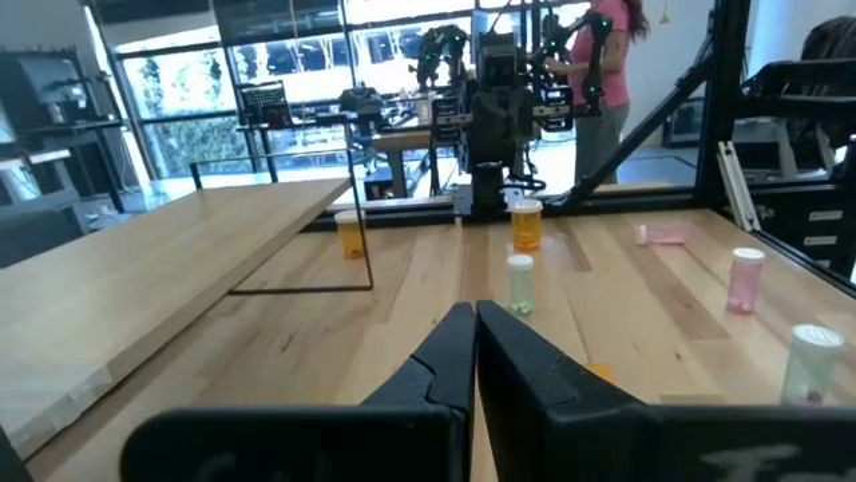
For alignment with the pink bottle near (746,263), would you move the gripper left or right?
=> right
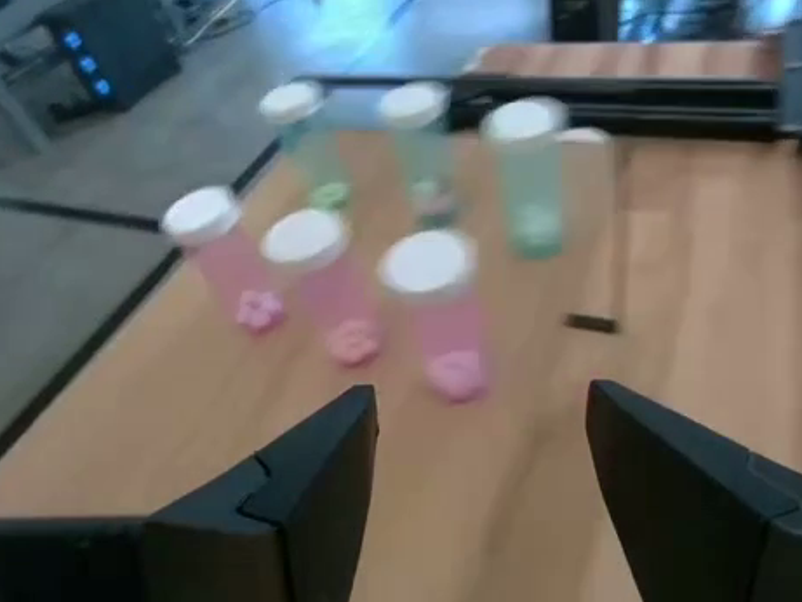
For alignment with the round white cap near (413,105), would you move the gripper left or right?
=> left
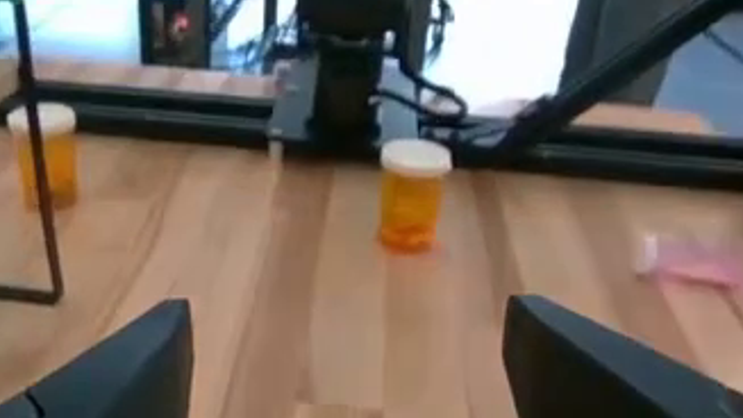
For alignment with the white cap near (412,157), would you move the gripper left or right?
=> right
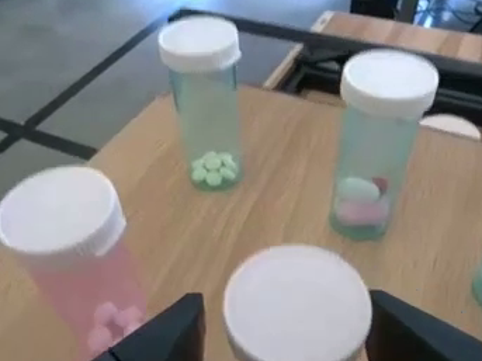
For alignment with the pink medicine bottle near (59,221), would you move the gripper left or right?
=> left
